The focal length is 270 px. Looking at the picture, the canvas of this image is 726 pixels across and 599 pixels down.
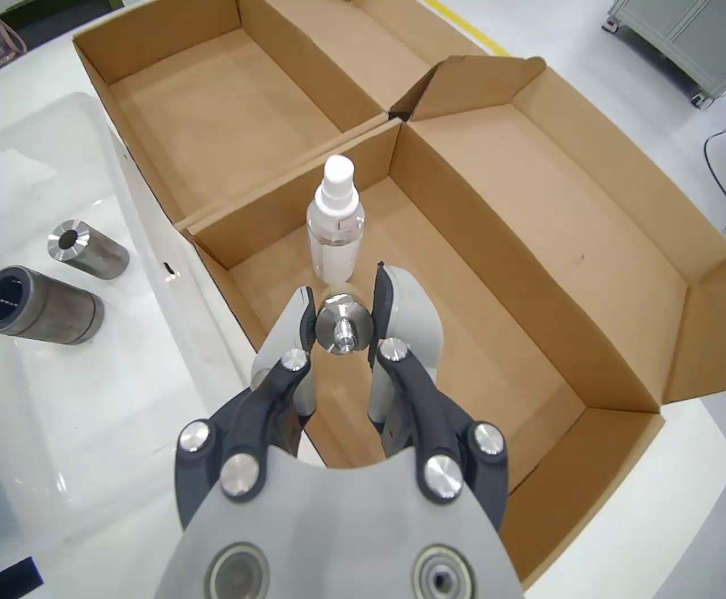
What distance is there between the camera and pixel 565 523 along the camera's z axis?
161 millimetres

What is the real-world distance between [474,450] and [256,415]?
2.23 inches

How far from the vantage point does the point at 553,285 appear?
20.8 cm

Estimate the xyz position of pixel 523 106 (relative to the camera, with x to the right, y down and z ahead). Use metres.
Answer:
(0.208, -0.226, 0.326)

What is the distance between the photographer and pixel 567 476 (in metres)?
0.193

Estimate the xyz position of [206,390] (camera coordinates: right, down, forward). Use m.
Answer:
(-0.082, 0.056, 0.144)

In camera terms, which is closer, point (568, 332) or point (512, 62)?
point (568, 332)

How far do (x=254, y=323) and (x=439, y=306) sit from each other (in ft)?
0.555

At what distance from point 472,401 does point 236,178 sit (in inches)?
12.75

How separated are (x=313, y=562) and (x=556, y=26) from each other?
2.539m

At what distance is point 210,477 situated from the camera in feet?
0.202

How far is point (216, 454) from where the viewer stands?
0.067m

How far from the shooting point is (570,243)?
0.761ft

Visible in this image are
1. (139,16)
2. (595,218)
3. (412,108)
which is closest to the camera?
(412,108)

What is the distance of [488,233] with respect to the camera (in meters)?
0.236

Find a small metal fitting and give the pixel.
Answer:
[341, 330]

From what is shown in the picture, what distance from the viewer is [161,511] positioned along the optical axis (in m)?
0.199

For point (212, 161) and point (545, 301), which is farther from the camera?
point (212, 161)
